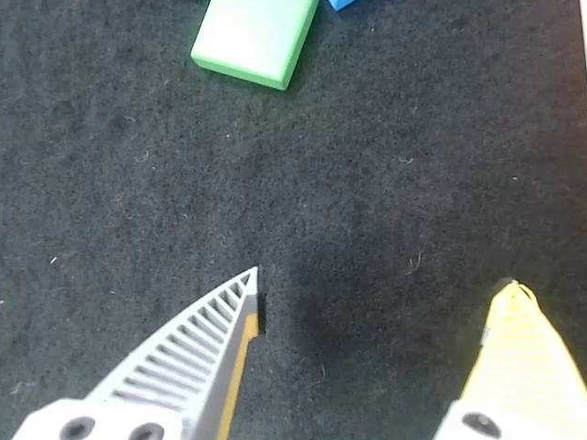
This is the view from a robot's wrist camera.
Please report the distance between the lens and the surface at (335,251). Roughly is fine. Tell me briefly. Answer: Seen from the camera, the surface at (335,251) lies at a depth of 14 centimeters.
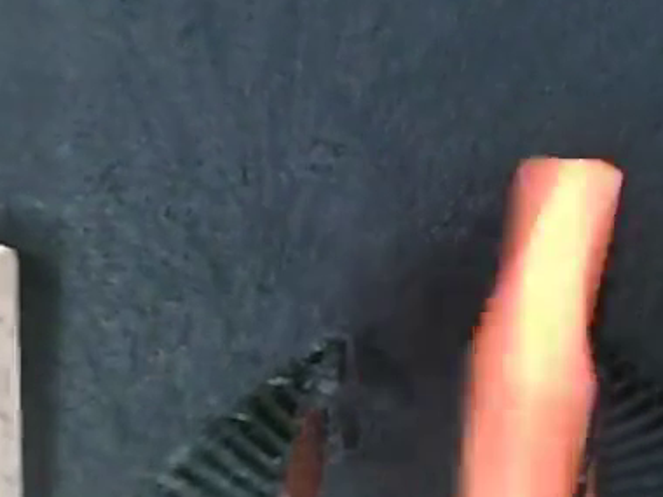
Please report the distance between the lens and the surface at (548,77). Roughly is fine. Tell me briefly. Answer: Seen from the camera, the surface at (548,77) lies at a depth of 11 centimeters.
